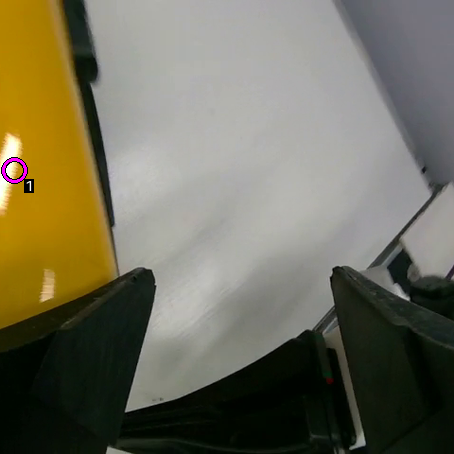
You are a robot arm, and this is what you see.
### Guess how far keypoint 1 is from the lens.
10.9 centimeters

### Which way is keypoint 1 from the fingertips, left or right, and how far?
Left by 6.5 centimeters

